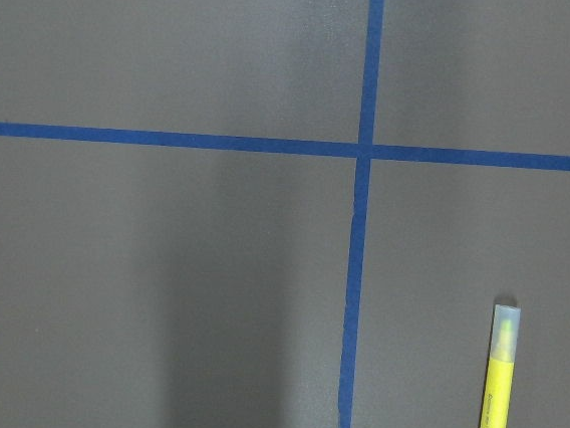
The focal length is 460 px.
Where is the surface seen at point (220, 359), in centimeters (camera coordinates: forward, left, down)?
(33.4, 4.7, 10.5)

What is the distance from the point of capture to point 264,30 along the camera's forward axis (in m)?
0.33

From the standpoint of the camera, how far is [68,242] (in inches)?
13.50

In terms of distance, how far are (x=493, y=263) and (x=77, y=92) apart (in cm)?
32.3

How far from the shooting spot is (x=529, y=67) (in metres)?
0.32

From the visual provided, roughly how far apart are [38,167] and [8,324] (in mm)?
121

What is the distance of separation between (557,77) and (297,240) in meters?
0.21

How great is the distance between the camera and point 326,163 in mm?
328

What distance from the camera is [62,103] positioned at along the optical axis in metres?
0.34

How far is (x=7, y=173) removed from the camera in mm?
347

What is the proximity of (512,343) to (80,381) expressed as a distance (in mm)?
308

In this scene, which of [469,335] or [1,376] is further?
[1,376]

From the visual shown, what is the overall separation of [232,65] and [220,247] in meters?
0.13

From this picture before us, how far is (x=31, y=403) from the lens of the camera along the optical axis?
34.5cm

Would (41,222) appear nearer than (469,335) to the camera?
No

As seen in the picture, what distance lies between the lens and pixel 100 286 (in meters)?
0.34

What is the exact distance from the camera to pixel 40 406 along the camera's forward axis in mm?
344

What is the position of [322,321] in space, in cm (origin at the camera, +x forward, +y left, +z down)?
(32.8, -2.7, 7.6)

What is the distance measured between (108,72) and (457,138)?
0.26 metres

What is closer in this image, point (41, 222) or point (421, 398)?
point (421, 398)

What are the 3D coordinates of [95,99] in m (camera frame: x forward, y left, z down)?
(0.342, 0.141, -0.085)
